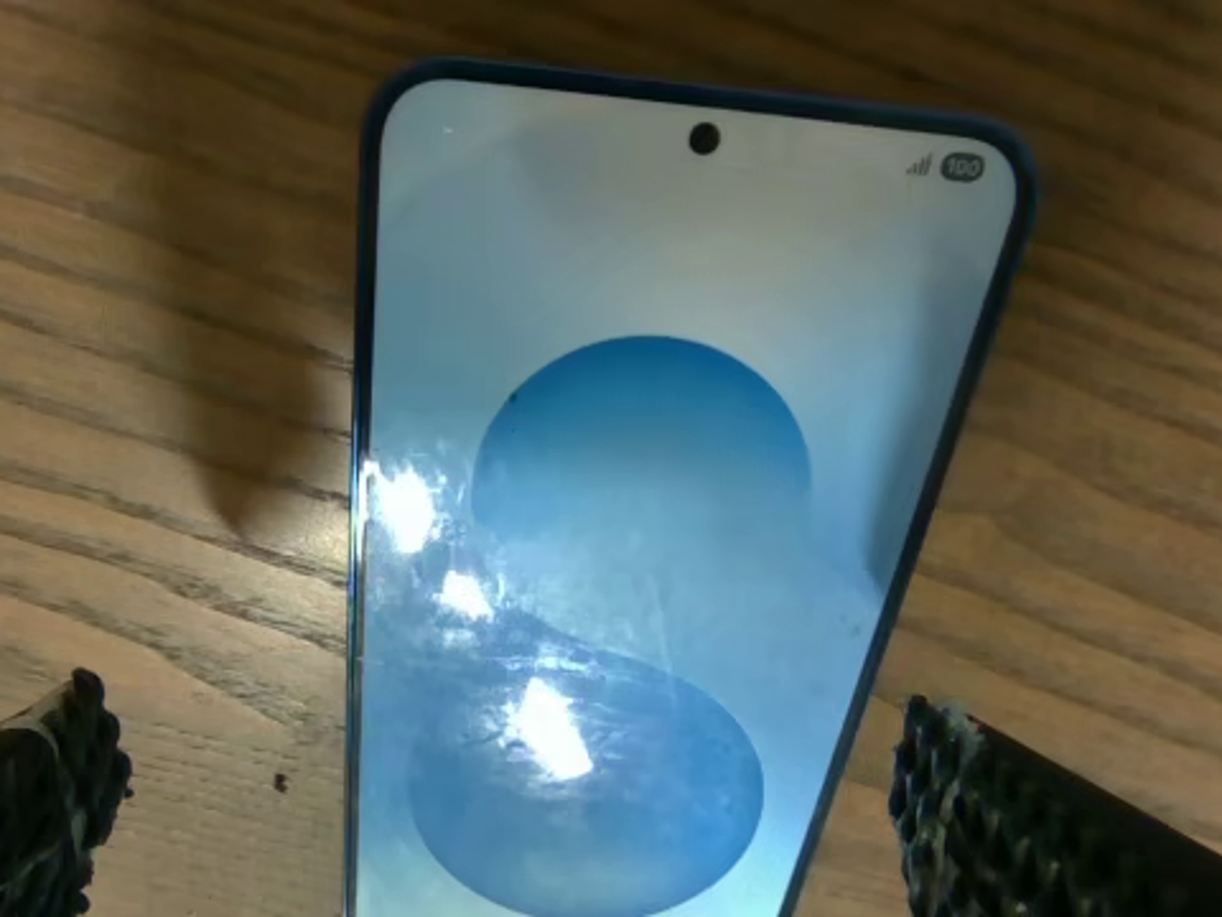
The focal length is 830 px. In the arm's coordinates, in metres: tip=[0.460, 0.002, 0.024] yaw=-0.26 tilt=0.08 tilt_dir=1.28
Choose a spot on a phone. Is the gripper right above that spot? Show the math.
Phone: at (673, 510)
Where the gripper would land: (507, 639)
Gap right in the image ~ 0.021 m
Gap up in the image ~ 0.021 m
Image right, in the arm's axes = (cos(yaw), sin(yaw)) = (cos(-0.26), sin(-0.26)) = (0.966, -0.257)
Image up, in the arm's axes = (-sin(yaw), cos(yaw)) = (0.257, 0.966)
Move = gap right * image right + gap up * image up = 0.021 * (0.966, -0.257) + 0.021 * (0.257, 0.966) = (0.026, 0.015) m
Goal = tip + move = (0.460, 0.002) + (0.026, 0.015) = (0.486, 0.017) m
Length of the move = sqrt(0.026**2 + 0.015**2) = 0.030 m
Lined up (within 0.02 m)? 0.030 >= 0.02, so no
